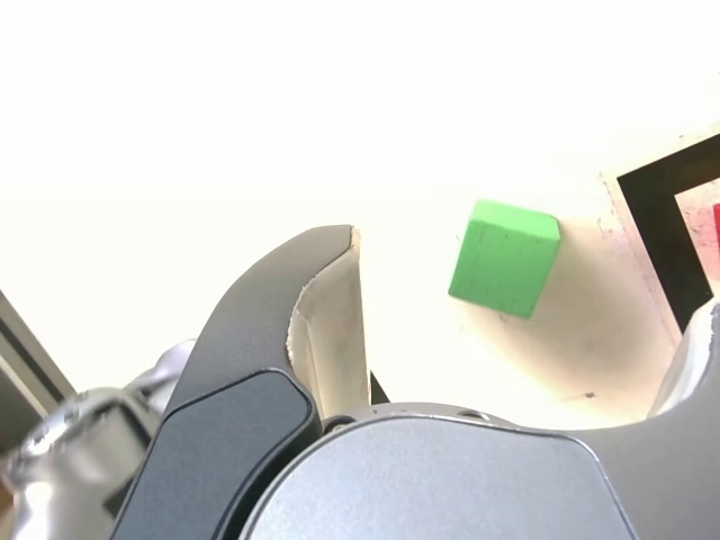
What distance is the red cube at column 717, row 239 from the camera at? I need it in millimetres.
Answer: The camera is 199 millimetres from the red cube at column 717, row 239.
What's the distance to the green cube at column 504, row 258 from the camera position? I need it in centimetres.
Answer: Roughly 19.3 centimetres from the viewpoint.
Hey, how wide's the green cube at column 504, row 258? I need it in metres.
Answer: Somewhere near 0.040 metres.
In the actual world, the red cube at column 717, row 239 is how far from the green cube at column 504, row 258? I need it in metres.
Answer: Roughly 0.101 metres.
